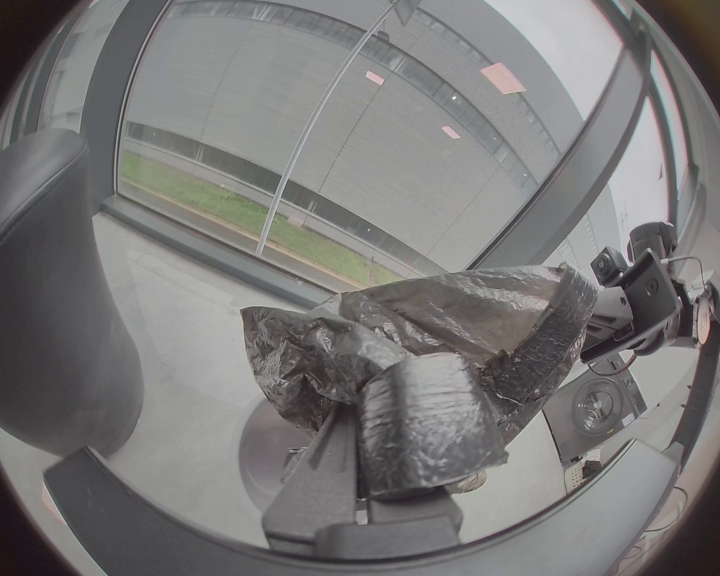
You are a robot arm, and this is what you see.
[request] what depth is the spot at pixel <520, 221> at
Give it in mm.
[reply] Approximately 549 mm.
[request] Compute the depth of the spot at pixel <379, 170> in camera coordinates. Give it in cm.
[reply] Around 48.4 cm.
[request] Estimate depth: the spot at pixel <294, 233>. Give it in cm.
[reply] Roughly 59.4 cm.
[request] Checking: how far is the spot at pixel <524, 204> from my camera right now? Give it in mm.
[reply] The spot at pixel <524, 204> sits about 541 mm away.
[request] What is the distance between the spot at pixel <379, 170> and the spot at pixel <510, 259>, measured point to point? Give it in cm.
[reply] Roughly 49.6 cm.
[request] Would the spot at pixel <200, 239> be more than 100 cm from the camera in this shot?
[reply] no
